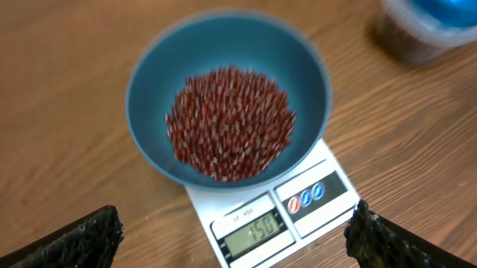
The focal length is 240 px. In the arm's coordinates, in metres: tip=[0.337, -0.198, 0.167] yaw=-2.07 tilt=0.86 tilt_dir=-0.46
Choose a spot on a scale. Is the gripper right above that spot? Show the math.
Scale: pixel (262, 220)
Where the gripper would land: (244, 231)
Gap right in the image ≈ 0.018 m
Gap up in the image ≈ 0.010 m
Image right, in the arm's axes = (cos(yaw), sin(yaw)) = (cos(-2.07), sin(-2.07)) = (-0.479, -0.878)
Image up, in the arm's axes = (-sin(yaw), cos(yaw)) = (0.878, -0.479)
Move = gap right · image right + gap up · image up = 0.018 · (-0.479, -0.878) + 0.010 · (0.878, -0.479) = (0.000, -0.021) m
New position = tip + move = (0.337, -0.198) + (0.000, -0.021) = (0.337, -0.219) m
Length of the move = √(0.000² + (-0.021)²) = 0.021 m
Lined up (within 0.02 m)? 0.021 ≥ 0.02, so no
